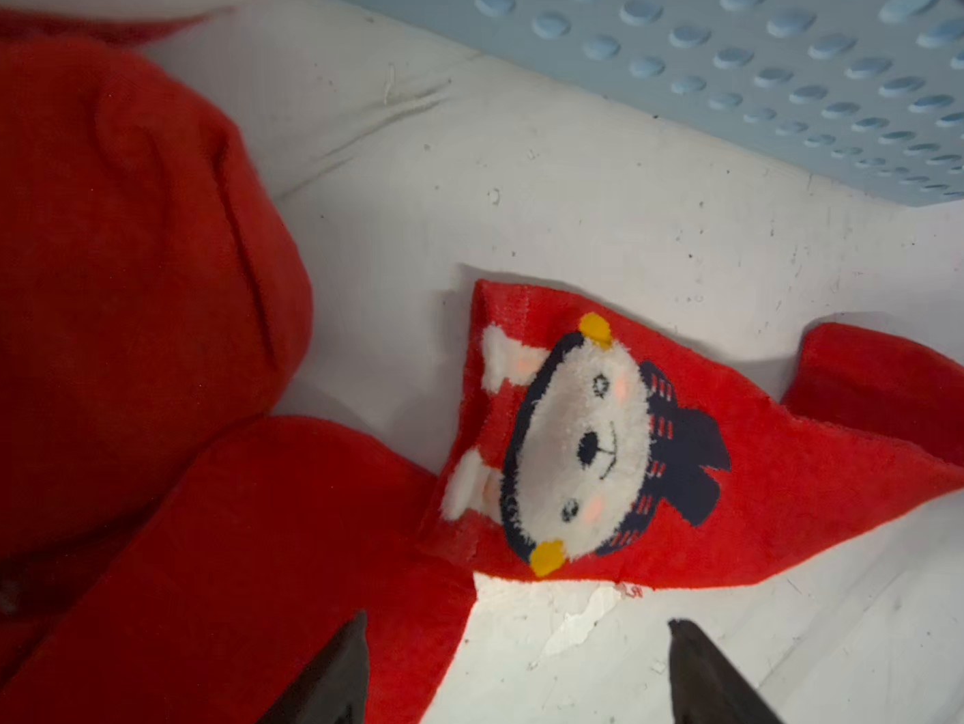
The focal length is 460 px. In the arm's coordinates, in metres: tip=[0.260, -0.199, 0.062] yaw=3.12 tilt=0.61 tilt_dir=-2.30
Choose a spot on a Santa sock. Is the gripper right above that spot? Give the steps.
Santa sock: pixel (633, 468)
Going straight down, the gripper lands at: (472, 577)
Error right in the image: about 0.049 m
Error up in the image: about 0.026 m
Image right, in the arm's axes = (cos(yaw), sin(yaw)) = (cos(3.12), sin(3.12)) = (-1.000, 0.022)
Image up, in the arm's axes = (-sin(yaw), cos(yaw)) = (-0.022, -1.000)
Move = error right * image right + error up * image up = 0.049 * (-1.000, 0.022) + 0.026 * (-0.022, -1.000) = (-0.050, -0.025) m
Goal = tip + move = (0.260, -0.199) + (-0.050, -0.025) = (0.210, -0.224) m
Length of the move = sqrt((-0.050)^2 + (-0.025)^2) = 0.056 m
Lined up (within 0.02 m)? 0.056 >= 0.02, so no
